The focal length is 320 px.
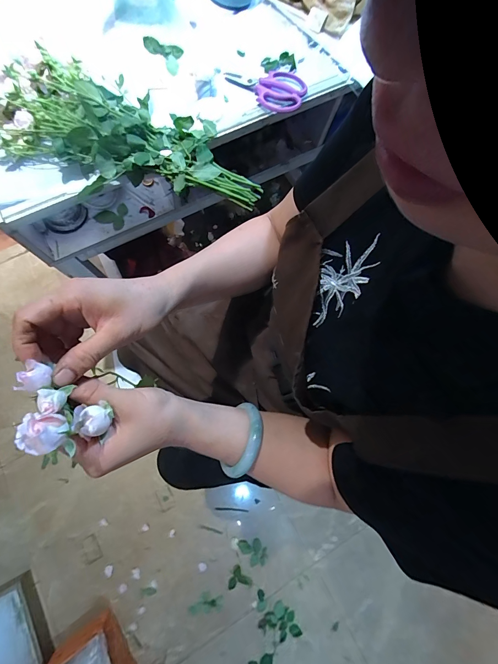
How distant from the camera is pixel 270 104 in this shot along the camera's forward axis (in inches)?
21.91

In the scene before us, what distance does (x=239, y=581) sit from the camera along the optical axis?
3.665 ft

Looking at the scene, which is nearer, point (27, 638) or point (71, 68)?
point (71, 68)

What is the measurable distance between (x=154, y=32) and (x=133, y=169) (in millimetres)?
318

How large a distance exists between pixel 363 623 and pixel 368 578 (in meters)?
0.125

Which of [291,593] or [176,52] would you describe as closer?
[176,52]

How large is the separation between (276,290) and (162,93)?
47.1 cm

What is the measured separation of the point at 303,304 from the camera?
290 mm

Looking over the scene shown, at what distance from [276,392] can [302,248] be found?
8.69 inches

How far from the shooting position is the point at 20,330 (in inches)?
8.32

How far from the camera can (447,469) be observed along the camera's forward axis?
7.32 inches

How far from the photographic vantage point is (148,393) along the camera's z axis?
26.6 cm

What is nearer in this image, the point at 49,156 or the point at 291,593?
the point at 49,156

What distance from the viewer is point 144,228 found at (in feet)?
2.264

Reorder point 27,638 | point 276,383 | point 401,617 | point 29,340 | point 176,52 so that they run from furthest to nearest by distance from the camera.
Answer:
1. point 401,617
2. point 27,638
3. point 176,52
4. point 276,383
5. point 29,340

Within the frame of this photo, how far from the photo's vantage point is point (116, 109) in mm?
475

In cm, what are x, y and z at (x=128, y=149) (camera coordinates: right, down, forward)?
(-19.3, -29.3, 46.5)

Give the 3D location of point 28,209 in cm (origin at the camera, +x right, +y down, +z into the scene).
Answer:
(-36.0, -20.2, 47.5)

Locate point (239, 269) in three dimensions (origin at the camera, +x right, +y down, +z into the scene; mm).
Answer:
(-12, -72, 346)

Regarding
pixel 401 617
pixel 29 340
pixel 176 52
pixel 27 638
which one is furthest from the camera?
pixel 401 617

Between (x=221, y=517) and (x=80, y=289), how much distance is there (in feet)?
3.664

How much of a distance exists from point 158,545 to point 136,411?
1.082 m

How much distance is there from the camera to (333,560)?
3.761ft
